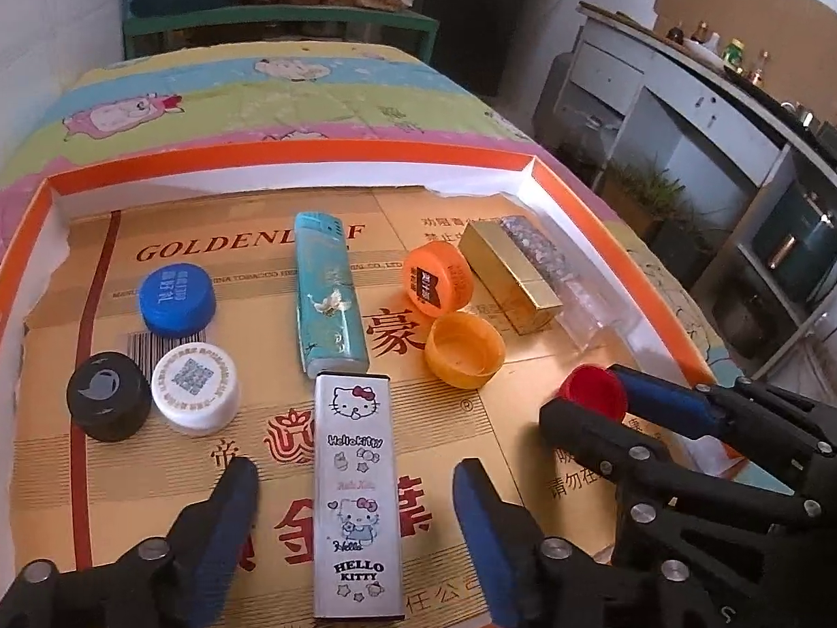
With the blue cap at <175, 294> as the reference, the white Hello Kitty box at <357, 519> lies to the right in the picture.
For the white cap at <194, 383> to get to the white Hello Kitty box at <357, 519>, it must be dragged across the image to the right.
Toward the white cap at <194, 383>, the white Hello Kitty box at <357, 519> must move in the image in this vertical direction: up.
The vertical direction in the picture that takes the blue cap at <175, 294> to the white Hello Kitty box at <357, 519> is down.
